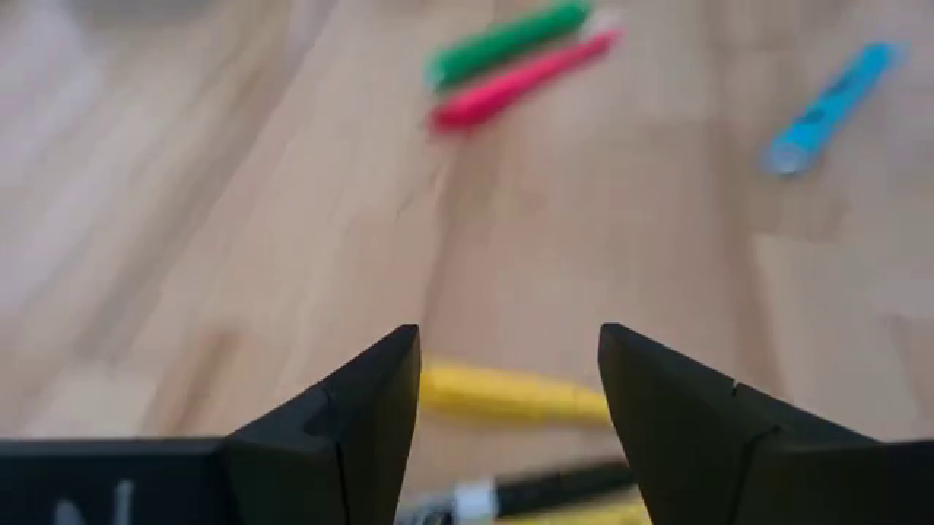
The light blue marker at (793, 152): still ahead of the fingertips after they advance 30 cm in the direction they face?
Nope.
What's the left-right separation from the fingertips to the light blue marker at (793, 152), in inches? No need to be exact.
Right 6 in.
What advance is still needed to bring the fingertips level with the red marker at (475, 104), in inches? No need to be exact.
7 in.
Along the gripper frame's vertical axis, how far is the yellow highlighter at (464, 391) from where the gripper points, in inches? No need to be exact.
Down 2 in.
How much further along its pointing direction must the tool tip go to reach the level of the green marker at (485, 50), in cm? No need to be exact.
21 cm.
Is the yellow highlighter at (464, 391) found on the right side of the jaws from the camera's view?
Nope.
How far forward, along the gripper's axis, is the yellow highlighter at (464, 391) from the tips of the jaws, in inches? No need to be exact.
2 in.
